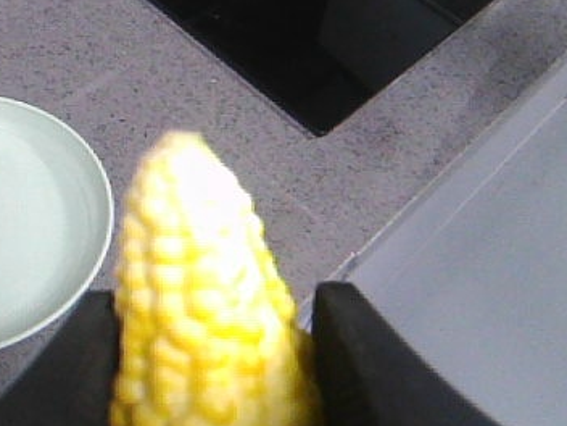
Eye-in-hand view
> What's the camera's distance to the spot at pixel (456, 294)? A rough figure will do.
Approximately 163 cm.
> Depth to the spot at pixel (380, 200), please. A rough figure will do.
It's 62 cm away.
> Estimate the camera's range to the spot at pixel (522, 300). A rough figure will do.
It's roughly 166 cm from the lens.
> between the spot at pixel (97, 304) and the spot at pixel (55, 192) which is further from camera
The spot at pixel (55, 192) sits farther back.
